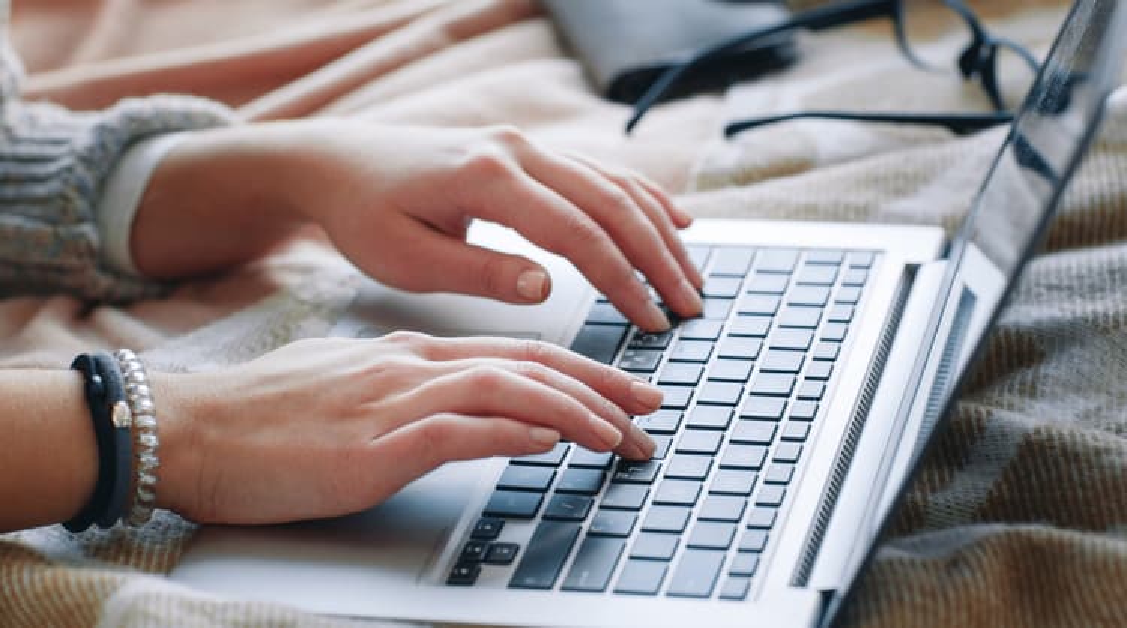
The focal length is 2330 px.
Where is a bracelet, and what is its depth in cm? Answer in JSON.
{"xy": [140, 439], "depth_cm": 88.6}
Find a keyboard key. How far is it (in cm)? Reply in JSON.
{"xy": [544, 555], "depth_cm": 84.2}
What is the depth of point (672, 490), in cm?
87.3
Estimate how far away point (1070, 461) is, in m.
0.885
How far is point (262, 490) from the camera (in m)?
0.875
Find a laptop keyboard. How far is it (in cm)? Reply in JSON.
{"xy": [696, 436], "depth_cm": 90.8}
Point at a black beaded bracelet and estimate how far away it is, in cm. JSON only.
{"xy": [107, 440], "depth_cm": 88.3}
